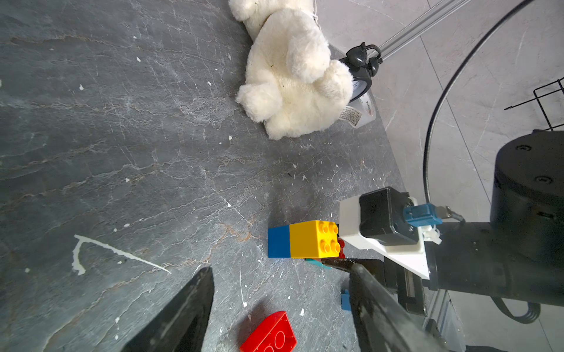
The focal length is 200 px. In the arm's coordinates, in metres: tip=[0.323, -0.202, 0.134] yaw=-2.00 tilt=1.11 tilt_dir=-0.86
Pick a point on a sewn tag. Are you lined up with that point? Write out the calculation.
Sewn tag: pixel (350, 116)
Going straight down, the gripper lands at: (194, 278)
Error right in the image ≈ 0.155 m
Error up in the image ≈ 0.200 m
Image right, in the arm's axes = (cos(yaw), sin(yaw)) = (cos(-2.00), sin(-2.00)) = (-0.416, -0.909)
Image up, in the arm's axes = (-sin(yaw), cos(yaw)) = (0.909, -0.416)
Move = error right × image right + error up × image up = 0.155 × (-0.416, -0.909) + 0.200 × (0.909, -0.416) = (0.117, -0.224) m
Goal = tip + move = (0.323, -0.202) + (0.117, -0.224) = (0.440, -0.426) m
Distance to move = √(0.117² + (-0.224)²) = 0.253 m
Lined up (within 0.02 m)? 0.253 ≥ 0.02, so no
